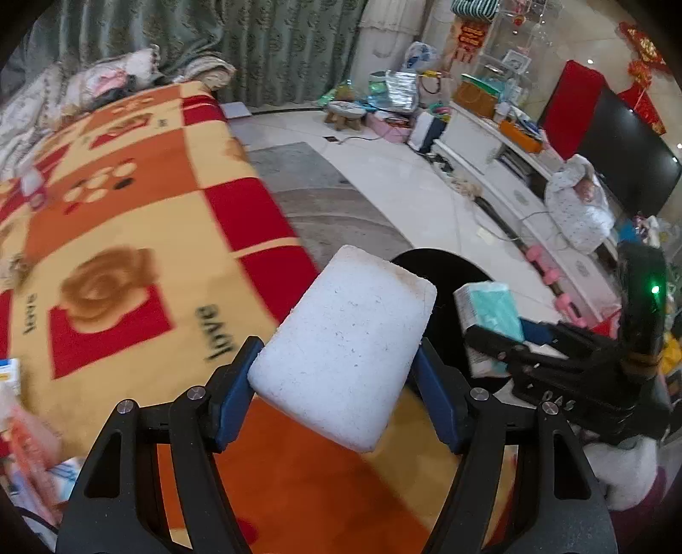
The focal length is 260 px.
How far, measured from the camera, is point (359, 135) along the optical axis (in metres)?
1.592

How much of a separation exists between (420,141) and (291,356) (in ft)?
6.146

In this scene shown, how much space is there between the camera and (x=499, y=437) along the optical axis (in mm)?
53

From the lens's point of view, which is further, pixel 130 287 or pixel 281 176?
pixel 281 176

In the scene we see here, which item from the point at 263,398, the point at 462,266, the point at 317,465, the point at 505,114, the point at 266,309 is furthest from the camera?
the point at 505,114

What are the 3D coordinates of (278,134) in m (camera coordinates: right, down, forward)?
(-0.362, -0.894, 1.422)

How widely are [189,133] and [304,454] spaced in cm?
52.0

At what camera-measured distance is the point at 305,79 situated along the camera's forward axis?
1708mm

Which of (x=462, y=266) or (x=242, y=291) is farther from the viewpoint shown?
(x=462, y=266)

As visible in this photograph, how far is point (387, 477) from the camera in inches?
5.96

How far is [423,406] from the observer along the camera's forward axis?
195 mm

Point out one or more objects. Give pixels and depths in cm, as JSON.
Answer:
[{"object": "tissue pack", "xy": [489, 315], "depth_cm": 17.0}, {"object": "white TV cabinet", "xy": [511, 179], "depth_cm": 117.6}, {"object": "white foam block", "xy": [345, 349], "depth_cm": 9.7}, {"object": "bin", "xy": [443, 277], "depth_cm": 34.0}]

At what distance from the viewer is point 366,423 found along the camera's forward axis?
0.270 ft

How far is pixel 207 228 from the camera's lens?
0.837 feet

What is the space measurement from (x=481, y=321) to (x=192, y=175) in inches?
14.82

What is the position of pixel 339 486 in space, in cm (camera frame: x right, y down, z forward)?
(0.2, 14.7, 14.3)

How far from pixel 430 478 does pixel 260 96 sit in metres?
2.260

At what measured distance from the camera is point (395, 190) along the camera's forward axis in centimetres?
125.5
